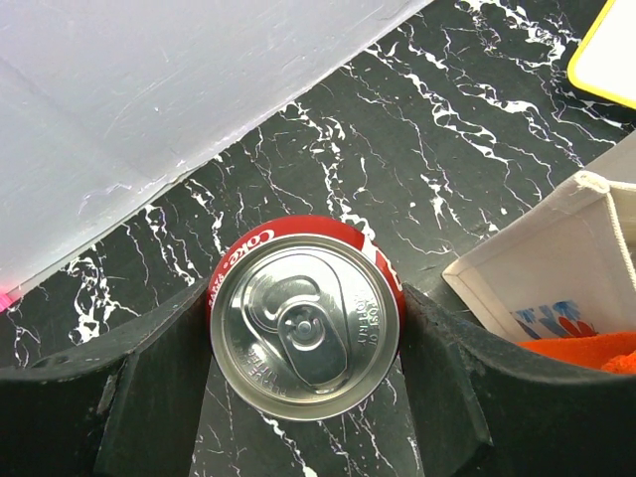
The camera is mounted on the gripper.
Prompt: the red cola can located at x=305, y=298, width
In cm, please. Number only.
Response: 5.1

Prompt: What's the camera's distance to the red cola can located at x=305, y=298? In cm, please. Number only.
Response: 10.9

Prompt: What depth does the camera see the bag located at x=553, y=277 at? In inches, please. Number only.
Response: 8.4

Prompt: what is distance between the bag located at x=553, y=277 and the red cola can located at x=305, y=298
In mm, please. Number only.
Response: 171

